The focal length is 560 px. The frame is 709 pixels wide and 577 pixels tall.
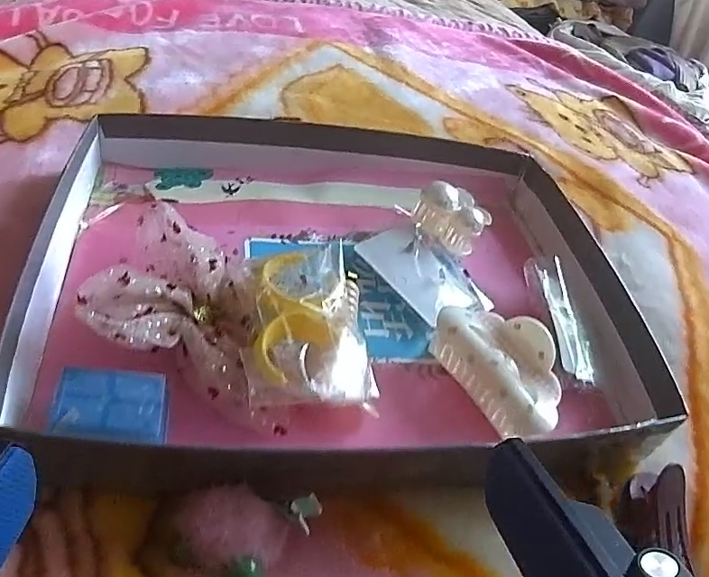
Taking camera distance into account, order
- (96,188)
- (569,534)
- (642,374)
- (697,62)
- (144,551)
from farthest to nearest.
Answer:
(697,62)
(96,188)
(642,374)
(144,551)
(569,534)

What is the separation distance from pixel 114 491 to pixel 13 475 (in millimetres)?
110

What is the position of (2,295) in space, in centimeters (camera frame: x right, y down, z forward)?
(-17.1, 0.3, 23.3)

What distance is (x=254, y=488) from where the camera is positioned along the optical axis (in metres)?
0.186

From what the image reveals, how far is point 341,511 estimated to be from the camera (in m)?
0.207

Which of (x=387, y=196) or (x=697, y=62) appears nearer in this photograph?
(x=387, y=196)

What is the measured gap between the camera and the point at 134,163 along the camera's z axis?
0.332 metres

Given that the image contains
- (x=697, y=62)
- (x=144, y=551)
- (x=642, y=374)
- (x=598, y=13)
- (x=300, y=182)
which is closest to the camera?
(x=144, y=551)

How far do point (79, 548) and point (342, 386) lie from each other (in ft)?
0.386

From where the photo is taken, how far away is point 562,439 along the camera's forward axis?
0.673 ft

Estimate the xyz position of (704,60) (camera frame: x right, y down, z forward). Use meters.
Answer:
(1.175, -0.724, 1.443)

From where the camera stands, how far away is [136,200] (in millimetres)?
310

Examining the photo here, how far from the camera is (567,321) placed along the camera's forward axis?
282 millimetres

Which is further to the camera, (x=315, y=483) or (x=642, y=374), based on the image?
(x=642, y=374)

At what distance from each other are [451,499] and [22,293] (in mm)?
197

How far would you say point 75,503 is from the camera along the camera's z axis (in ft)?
0.595

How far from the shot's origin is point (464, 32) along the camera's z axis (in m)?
0.727

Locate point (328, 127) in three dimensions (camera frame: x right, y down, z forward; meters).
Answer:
(-0.015, -0.104, 0.350)

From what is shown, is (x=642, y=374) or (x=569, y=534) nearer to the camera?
(x=569, y=534)

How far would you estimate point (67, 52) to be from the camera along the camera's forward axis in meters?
0.446

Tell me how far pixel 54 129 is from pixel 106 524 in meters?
0.295

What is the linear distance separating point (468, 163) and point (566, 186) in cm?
12.0

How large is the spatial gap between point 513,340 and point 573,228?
0.417 feet
